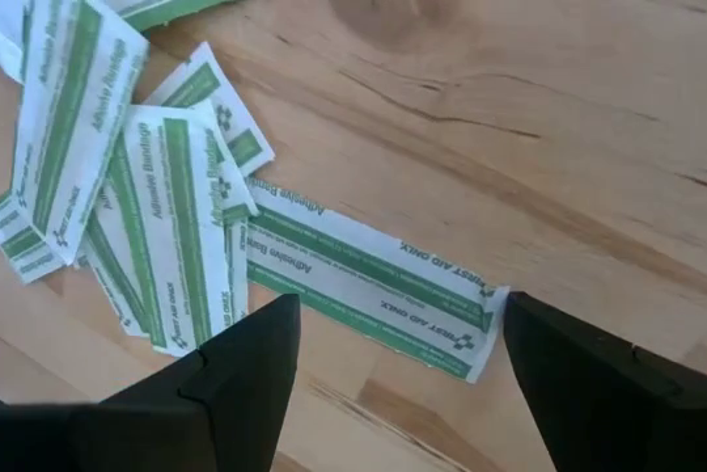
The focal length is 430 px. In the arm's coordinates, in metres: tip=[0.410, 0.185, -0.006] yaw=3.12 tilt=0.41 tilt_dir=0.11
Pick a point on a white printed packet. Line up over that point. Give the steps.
White printed packet: pixel (419, 303)
Spot straight below the gripper: (423, 286)
Gap right in the image ≈ -0.002 m
Gap up in the image ≈ -0.007 m
Image right, in the arm's axes = (cos(yaw), sin(yaw)) = (cos(3.12), sin(3.12)) = (-1.000, 0.022)
Image up, in the arm's axes = (-sin(yaw), cos(yaw)) = (-0.022, -1.000)
Move = gap right × image right + gap up × image up = -0.002 × (-1.000, 0.022) + (-0.007) × (-0.022, -1.000) = (0.002, 0.007) m
New position = tip + move = (0.410, 0.185) + (0.002, 0.007) = (0.412, 0.192) m
Length of the move = √(0.002² + 0.007²) = 0.007 m
Lined up to begin with (within 0.02 m)? 0.007 < 0.02, so yes
